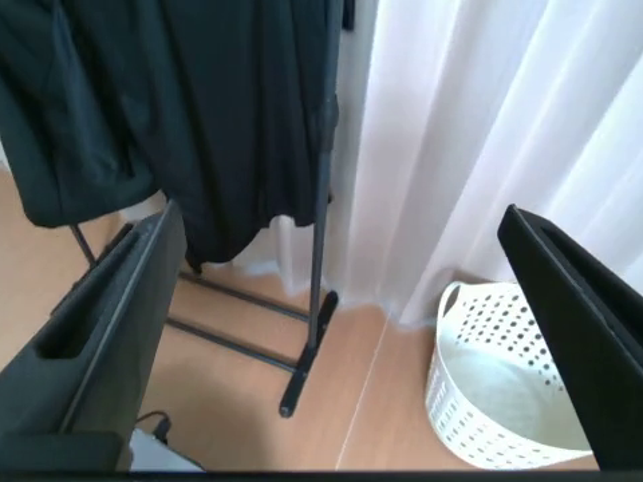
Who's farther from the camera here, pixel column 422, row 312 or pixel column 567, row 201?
pixel column 422, row 312
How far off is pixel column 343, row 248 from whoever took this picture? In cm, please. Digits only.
118.9
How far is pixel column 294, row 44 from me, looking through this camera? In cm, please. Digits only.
60.5
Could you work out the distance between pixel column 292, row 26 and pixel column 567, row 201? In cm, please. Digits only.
64.4
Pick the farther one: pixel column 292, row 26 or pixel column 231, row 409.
pixel column 231, row 409
